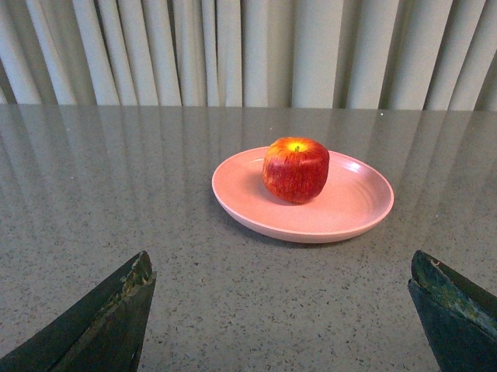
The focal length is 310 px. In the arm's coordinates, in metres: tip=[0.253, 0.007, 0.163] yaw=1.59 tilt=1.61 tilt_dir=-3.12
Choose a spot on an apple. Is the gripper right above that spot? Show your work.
Apple: pixel (295, 170)
Spot straight below the gripper: below the picture
Error right in the picture ~ 0.040 m
Error up in the picture ~ 0.201 m
Picture right, in the arm's axes = (cos(yaw), sin(yaw)) = (cos(1.59), sin(1.59)) = (-0.019, 1.000)
Picture up, in the arm's axes = (-sin(yaw), cos(yaw)) = (-1.000, -0.019)
Move = error right * picture right + error up * picture up = 0.040 * (-0.019, 1.000) + 0.201 * (-1.000, -0.019) = (-0.202, 0.036) m
New position = tip + move = (0.253, 0.007) + (-0.202, 0.036) = (0.051, 0.043) m
Length of the move = sqrt((-0.202)**2 + 0.036**2) = 0.205 m
Lined up (within 0.02 m)? 0.205 >= 0.02, so no
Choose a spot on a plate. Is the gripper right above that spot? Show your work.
Plate: pixel (353, 203)
Spot straight below the gripper: below the picture
Error right in the picture ~ 0.112 m
Error up in the picture ~ 0.219 m
Picture right, in the arm's axes = (cos(yaw), sin(yaw)) = (cos(1.59), sin(1.59)) = (-0.019, 1.000)
Picture up, in the arm's axes = (-sin(yaw), cos(yaw)) = (-1.000, -0.019)
Move = error right * picture right + error up * picture up = 0.112 * (-0.019, 1.000) + 0.219 * (-1.000, -0.019) = (-0.221, 0.108) m
New position = tip + move = (0.253, 0.007) + (-0.221, 0.108) = (0.032, 0.115) m
Length of the move = sqrt((-0.221)**2 + 0.108**2) = 0.246 m
Lined up (within 0.02 m)? 0.246 >= 0.02, so no
